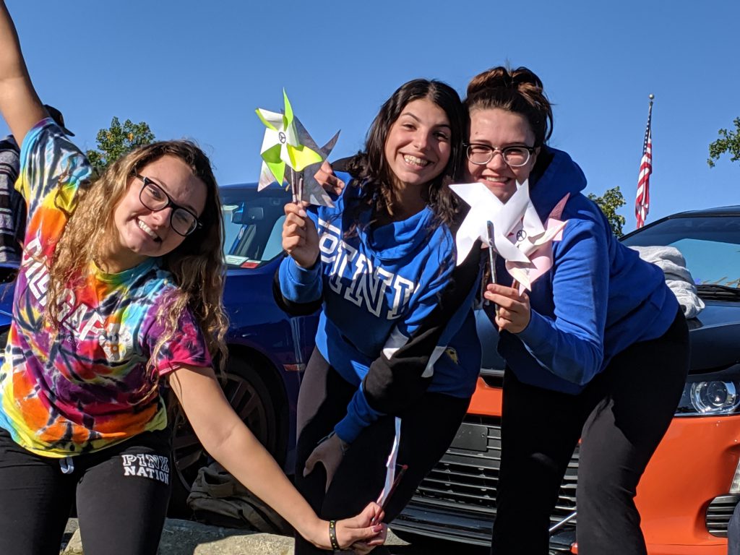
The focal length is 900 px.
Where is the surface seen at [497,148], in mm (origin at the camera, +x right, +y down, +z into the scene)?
(429, -434, 3033)

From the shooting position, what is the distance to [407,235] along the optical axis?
3125 mm

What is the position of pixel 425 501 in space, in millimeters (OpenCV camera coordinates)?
(272, 1102, 4445)

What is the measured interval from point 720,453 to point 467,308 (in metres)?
1.45

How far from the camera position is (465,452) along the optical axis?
436 cm

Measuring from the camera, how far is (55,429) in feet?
8.69

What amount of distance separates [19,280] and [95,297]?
0.31m

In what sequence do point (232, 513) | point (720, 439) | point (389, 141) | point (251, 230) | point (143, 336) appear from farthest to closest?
point (251, 230)
point (232, 513)
point (720, 439)
point (389, 141)
point (143, 336)

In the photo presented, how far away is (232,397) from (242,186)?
64.3 inches

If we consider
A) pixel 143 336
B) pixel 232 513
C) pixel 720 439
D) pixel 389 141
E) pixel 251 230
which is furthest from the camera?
pixel 251 230

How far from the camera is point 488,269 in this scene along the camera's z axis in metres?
3.18

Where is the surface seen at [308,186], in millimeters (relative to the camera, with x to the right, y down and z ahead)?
(-203, -300, 2961)

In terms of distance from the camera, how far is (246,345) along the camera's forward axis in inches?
206

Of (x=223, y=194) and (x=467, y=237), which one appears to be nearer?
(x=467, y=237)

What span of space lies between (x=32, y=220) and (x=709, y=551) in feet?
9.71

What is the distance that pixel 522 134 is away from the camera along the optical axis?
303 centimetres

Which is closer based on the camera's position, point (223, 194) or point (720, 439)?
point (720, 439)

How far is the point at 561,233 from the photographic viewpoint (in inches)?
109

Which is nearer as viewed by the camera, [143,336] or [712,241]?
[143,336]

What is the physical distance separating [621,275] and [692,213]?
307 cm

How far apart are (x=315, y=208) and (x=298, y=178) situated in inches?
15.6

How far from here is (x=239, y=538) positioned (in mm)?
4008

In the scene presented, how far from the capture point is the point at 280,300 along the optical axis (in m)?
3.24
